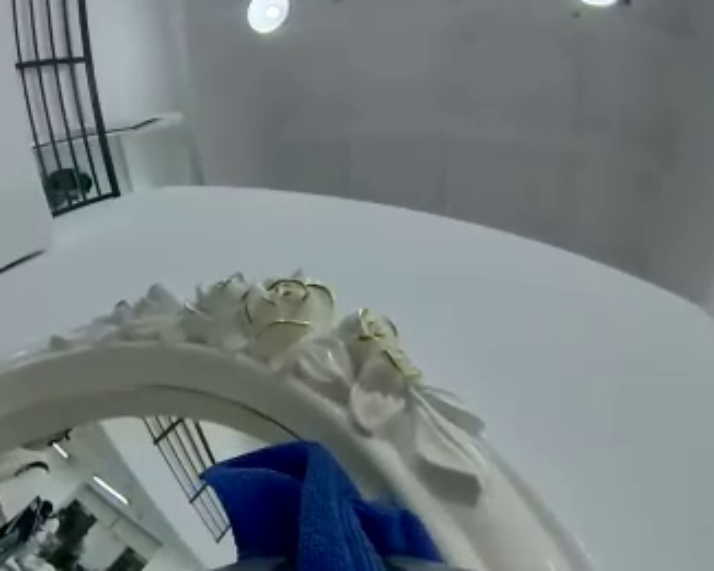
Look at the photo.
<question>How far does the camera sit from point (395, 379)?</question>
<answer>Depth: 13.8 cm.</answer>
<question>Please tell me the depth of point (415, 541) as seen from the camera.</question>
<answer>Close to 8.5 cm.</answer>
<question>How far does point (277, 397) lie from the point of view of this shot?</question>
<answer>Close to 16.0 cm.</answer>
